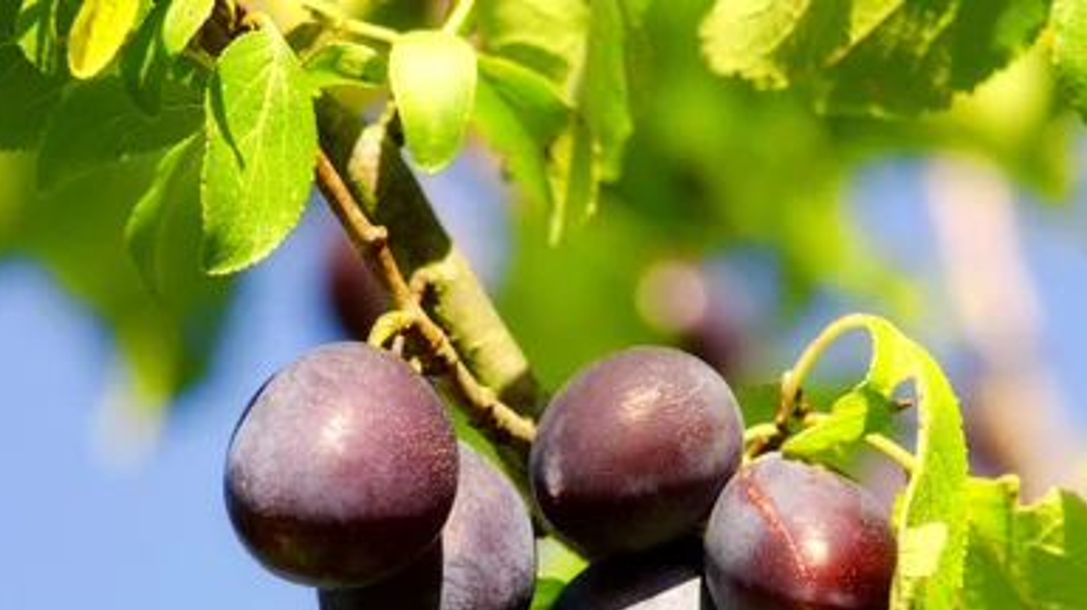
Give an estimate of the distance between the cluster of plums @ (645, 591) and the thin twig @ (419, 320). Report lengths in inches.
approximately 2.0 in
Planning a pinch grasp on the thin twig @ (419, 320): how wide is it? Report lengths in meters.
approximately 0.004 m
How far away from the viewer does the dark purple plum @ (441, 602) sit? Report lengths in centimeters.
approximately 51.8 cm
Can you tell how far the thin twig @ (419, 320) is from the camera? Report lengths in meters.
approximately 0.530 m
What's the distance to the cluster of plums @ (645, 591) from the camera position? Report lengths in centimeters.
approximately 53.7 cm
